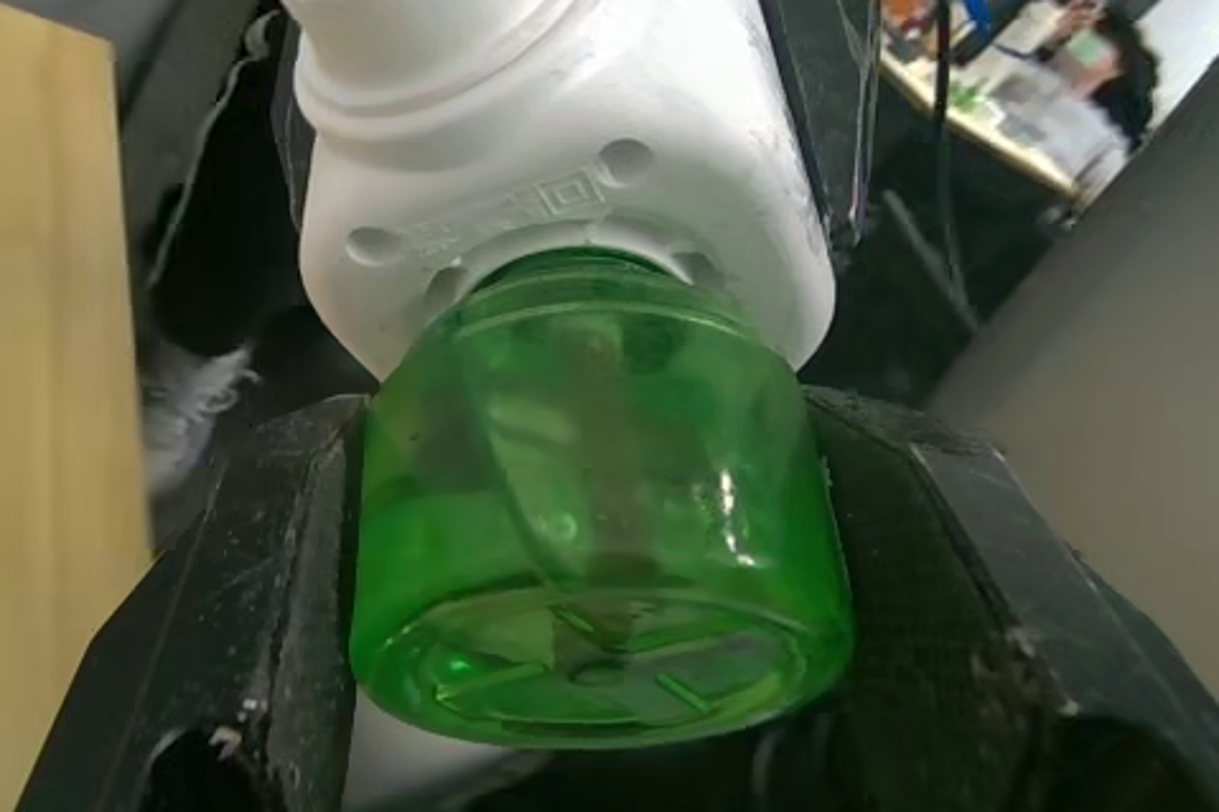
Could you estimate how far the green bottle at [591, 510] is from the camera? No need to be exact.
7 cm
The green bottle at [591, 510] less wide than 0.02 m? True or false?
False
